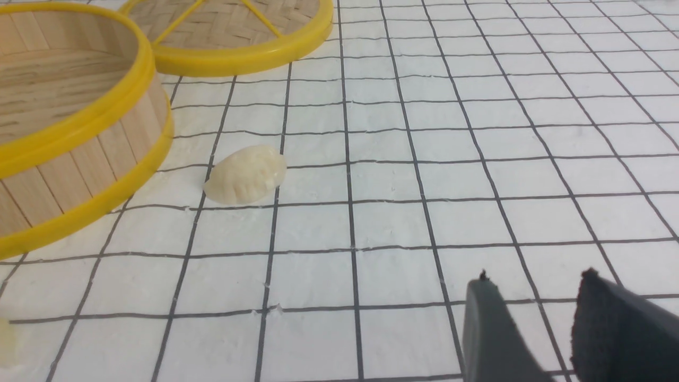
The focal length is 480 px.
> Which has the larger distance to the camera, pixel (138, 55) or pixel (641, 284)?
Pixel (138, 55)
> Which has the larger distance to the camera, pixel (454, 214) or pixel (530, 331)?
Pixel (454, 214)
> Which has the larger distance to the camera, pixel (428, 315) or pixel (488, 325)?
Pixel (428, 315)
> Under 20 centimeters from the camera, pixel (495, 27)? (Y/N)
N
